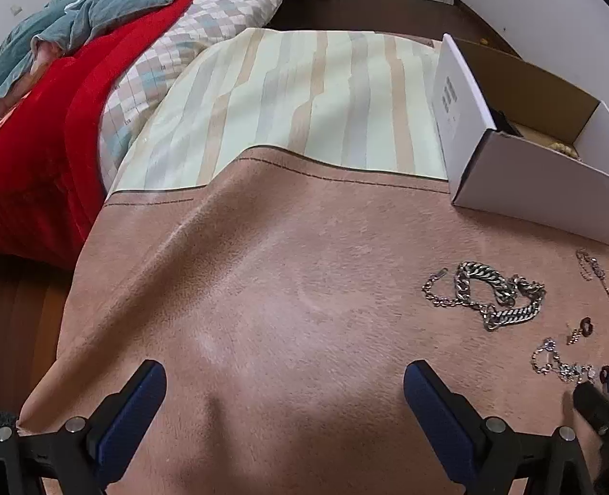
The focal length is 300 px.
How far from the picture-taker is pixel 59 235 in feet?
1.14

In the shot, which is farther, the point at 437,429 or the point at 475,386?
the point at 475,386

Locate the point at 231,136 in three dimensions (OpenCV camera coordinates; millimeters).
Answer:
(-57, -89, 218)

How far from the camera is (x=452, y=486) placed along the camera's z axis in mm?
108

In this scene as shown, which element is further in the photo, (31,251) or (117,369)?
(31,251)

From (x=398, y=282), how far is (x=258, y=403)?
0.10 m

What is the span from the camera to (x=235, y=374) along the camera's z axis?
14.7 centimetres

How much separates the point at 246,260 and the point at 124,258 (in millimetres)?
95

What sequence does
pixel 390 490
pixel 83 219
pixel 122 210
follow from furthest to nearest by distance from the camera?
pixel 83 219 → pixel 122 210 → pixel 390 490

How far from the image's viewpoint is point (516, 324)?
5.64 inches

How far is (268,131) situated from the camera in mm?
214

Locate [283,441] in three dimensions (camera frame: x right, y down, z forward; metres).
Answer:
(-0.010, 0.101, 0.130)

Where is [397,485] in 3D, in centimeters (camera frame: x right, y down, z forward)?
(5.3, 12.4, 11.3)

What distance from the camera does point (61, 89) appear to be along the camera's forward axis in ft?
0.80

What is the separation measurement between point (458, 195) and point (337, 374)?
0.13m

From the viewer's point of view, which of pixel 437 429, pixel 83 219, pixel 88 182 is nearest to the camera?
pixel 437 429

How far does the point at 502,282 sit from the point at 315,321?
0.395 feet

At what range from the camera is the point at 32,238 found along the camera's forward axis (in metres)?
0.37

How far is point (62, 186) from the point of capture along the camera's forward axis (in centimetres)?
26.7

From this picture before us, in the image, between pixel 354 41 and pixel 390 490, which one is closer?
pixel 390 490

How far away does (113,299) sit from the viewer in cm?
14.5

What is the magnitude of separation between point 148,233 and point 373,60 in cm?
26.4

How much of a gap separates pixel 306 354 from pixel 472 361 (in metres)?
0.10
